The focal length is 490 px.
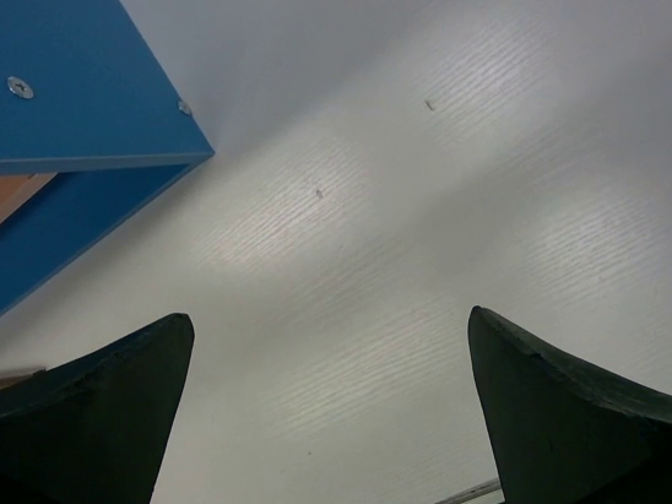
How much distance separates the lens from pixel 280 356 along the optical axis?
360 millimetres

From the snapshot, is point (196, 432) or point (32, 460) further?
point (196, 432)

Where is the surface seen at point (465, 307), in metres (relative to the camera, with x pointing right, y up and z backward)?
(0.086, -0.037, -0.318)

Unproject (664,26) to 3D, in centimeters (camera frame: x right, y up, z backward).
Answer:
(18.1, 12.4, -26.2)

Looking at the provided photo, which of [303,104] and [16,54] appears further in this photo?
[303,104]

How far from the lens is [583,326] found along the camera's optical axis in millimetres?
302

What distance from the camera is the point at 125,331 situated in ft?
1.278

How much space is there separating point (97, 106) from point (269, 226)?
0.131 m

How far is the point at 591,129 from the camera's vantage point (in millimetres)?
280

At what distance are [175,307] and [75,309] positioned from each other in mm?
94

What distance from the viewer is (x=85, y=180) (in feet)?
1.181

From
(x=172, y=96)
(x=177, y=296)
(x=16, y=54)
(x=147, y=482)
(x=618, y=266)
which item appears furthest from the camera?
(x=177, y=296)

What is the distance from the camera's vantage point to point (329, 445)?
36.5 centimetres

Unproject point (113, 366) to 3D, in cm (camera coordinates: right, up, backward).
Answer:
(-4.6, -2.4, -10.1)

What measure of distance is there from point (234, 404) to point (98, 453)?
29.7cm

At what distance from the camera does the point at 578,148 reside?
28.4 centimetres

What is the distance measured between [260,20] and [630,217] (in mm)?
262

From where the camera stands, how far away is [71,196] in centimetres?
36.6

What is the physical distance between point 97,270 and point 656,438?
0.399m

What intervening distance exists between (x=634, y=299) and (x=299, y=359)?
22.6 centimetres

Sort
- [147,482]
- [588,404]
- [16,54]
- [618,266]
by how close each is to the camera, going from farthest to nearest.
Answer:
[618,266] > [16,54] > [147,482] > [588,404]

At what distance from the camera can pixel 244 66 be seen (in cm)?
32.5
